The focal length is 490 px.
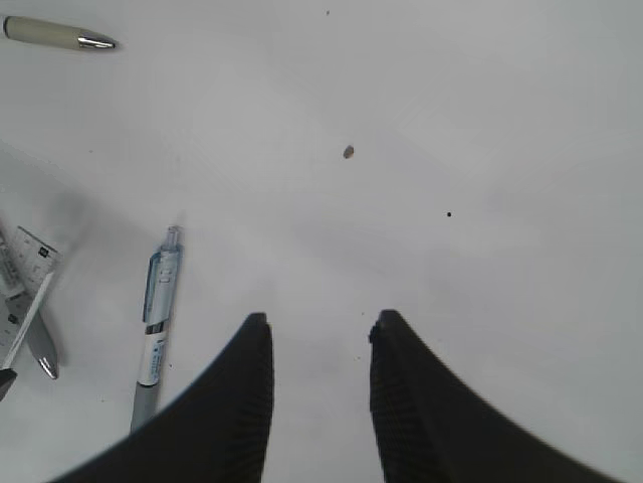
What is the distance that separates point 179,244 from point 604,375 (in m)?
0.25

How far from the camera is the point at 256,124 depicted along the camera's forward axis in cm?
26.4

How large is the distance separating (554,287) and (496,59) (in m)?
0.12

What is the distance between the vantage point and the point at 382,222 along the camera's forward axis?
10.61 inches

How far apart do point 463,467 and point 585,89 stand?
0.24 meters

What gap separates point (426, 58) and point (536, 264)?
124mm

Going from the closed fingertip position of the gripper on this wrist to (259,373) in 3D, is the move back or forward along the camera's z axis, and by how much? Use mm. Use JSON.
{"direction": "back", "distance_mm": 25}

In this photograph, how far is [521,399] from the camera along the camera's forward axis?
0.933 ft

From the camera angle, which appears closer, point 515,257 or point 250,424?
point 250,424

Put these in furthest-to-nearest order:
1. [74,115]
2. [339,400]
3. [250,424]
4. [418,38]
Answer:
[339,400]
[74,115]
[418,38]
[250,424]

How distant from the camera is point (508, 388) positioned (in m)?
0.28

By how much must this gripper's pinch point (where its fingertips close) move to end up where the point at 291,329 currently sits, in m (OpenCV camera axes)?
(-0.017, 0.037, 0.165)

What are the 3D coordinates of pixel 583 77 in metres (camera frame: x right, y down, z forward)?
(0.129, -0.071, 0.247)

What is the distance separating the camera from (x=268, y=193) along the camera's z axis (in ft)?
0.89

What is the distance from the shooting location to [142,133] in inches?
10.61

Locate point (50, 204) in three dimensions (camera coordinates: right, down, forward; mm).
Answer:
(-155, -10, 282)

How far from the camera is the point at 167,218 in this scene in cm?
27.8

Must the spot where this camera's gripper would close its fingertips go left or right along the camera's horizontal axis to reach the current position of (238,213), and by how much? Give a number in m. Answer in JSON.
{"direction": "left", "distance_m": 0.046}

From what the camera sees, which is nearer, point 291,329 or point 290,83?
point 290,83

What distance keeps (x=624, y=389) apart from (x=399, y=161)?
0.593 feet

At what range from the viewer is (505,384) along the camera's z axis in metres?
0.28

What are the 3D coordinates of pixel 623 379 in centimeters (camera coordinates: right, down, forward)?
(16.7, 8.8, 27.7)

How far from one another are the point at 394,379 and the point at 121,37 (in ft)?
0.79

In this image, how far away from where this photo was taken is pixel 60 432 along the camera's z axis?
12.30 inches

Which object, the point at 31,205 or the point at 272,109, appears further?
the point at 31,205

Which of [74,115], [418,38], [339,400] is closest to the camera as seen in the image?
[418,38]

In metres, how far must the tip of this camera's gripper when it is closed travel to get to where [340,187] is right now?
0.15
